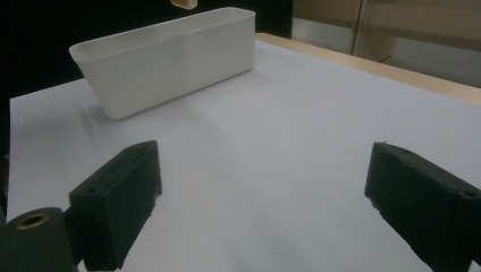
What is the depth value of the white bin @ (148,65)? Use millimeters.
335 mm.
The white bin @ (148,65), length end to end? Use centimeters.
25.4 cm.
